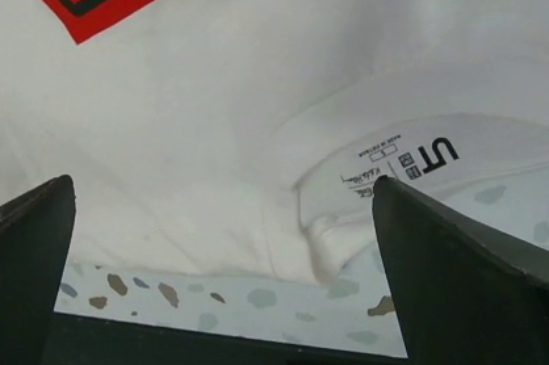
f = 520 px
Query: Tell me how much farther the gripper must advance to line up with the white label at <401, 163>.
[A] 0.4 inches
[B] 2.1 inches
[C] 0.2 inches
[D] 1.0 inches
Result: [B]
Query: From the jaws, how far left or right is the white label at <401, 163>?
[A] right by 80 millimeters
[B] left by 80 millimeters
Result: [A]
